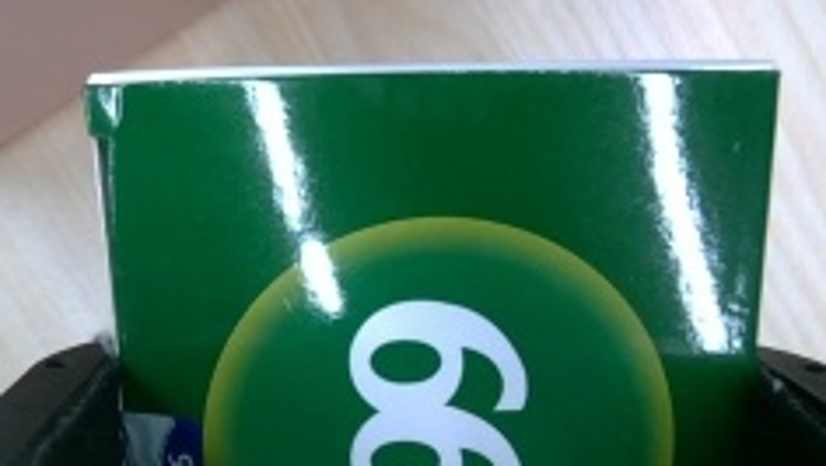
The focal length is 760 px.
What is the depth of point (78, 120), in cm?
23.9
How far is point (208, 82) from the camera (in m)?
0.082
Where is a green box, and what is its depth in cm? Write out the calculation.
Position in the image: (439, 250)
Opposite edges: (127, 408), (743, 408)
Size in pixels = 743 - 127 = 616 px
Physical size ≈ 7.2 cm
Distance = focal length · physical size / size in pixels = 760 · 7.2 / 616 = 8.9 cm
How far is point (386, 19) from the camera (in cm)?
23.6
